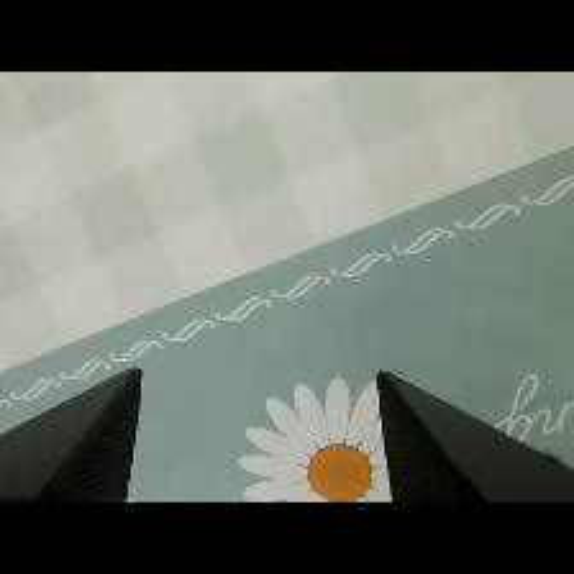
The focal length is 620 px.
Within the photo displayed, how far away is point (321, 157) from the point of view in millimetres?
319

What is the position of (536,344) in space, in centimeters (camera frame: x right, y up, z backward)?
(14.3, -2.5, -32.7)

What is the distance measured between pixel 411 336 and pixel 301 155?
0.374ft

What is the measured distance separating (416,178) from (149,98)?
5.69 inches

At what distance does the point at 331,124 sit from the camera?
0.31 m

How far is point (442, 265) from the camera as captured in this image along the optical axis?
12.76 inches

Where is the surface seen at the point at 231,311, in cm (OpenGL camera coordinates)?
(-2.0, -0.8, -34.3)

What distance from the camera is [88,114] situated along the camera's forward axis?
1.075ft

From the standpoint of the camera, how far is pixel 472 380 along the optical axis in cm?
33.5

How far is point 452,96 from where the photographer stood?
30.5 cm

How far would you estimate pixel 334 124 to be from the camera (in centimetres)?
31.4

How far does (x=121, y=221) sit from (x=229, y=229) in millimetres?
60

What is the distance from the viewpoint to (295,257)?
0.33 metres

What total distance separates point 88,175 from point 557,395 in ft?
0.92

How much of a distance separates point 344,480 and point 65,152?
24.2cm

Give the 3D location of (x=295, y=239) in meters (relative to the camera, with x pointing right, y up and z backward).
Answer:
(0.015, 0.031, -0.330)

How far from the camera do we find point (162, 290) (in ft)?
1.14

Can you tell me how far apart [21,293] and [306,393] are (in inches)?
6.86
